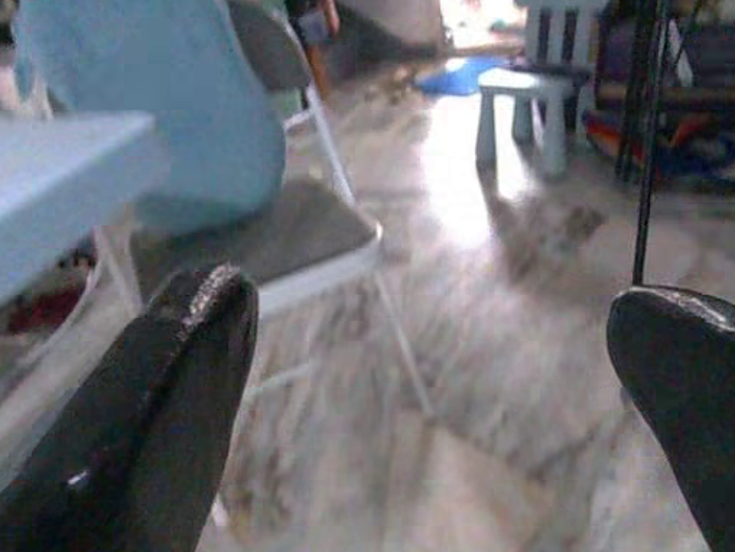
- Which of point (615,520) and point (666,341) is the camera farther from?
= point (615,520)
- Which of point (556,541) and point (342,406) is the camera farther from?
= point (342,406)
- Which of point (527,454) and point (646,344) is the camera farther from?
= point (527,454)
- What distance is point (228,231) from the camera at, in cm?
= 96.1
- How far from point (615,520) is point (228,231), in cm?
= 75.1
